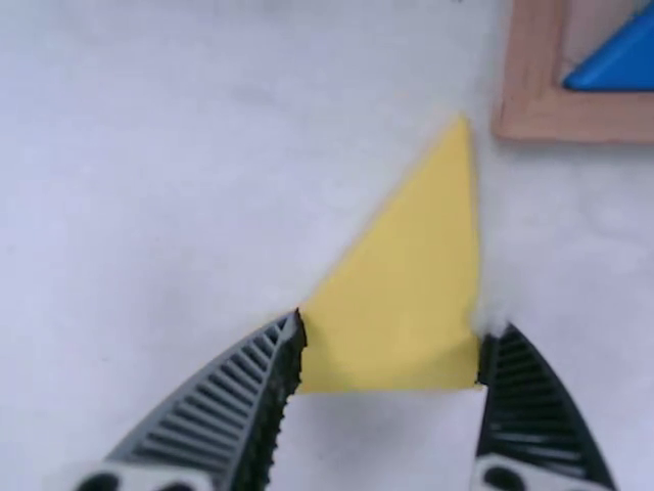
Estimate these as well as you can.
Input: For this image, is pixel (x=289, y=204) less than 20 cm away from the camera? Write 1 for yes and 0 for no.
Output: 1
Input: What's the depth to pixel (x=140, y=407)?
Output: Its depth is about 14.4 cm.
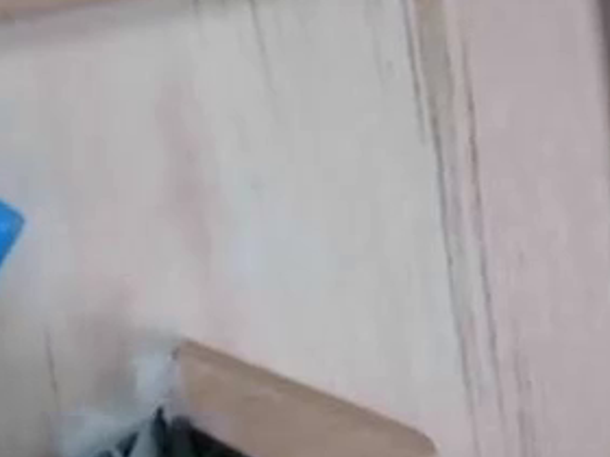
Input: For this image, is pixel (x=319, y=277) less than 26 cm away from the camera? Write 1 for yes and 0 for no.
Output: 1
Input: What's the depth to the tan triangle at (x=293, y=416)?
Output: Its depth is about 11.8 cm.
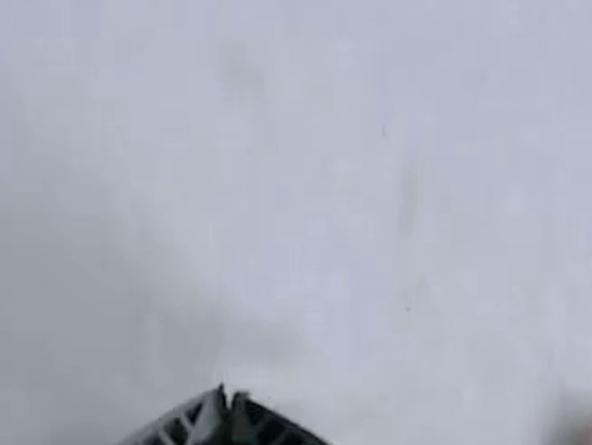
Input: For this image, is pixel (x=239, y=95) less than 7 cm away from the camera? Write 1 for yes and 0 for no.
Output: 0
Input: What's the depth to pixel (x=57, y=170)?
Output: Its depth is about 13.7 cm.
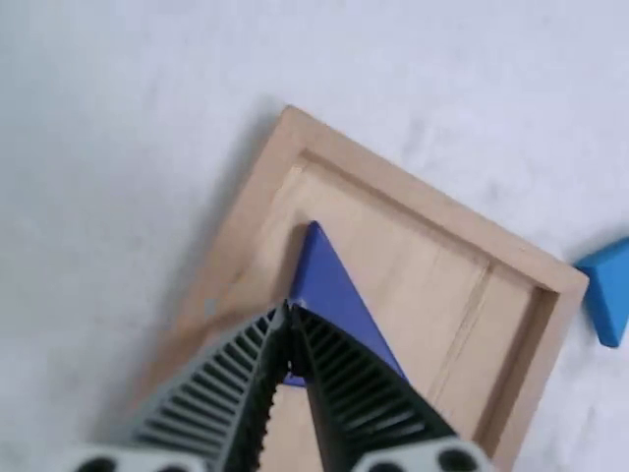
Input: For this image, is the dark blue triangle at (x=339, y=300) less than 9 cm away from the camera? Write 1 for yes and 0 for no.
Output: 0
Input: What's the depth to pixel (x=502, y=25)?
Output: Its depth is about 14.3 cm.
